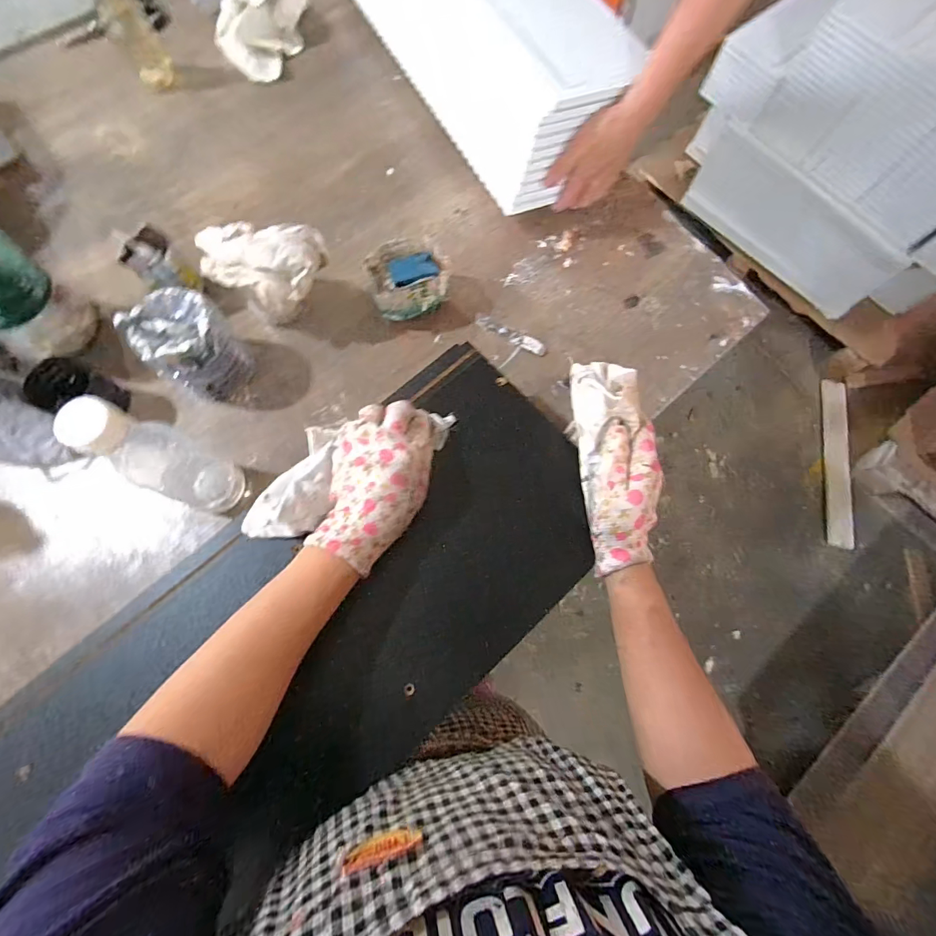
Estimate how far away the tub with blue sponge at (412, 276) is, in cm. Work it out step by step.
Edge pixels: (367, 275), (449, 275)
Actual size ≈ 10.9 cm
Size in the image = 449 − 367 = 82 px
Focal length ≈ 440 px
Depth = focal length × actual size ÷ size in the image = 440 × 10.9 ÷ 82 = 58.5 cm
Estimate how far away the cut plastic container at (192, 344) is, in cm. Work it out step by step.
Edge pixels: (154, 290), (235, 402)
Actual size ≈ 16.5 cm
Size in the image = √((235 − 154)² + (402 − 290)²) = 138 px
Depth = focal length × actual size ÷ size in the image = 440 × 16.5 ÷ 138 = 52.6 cm
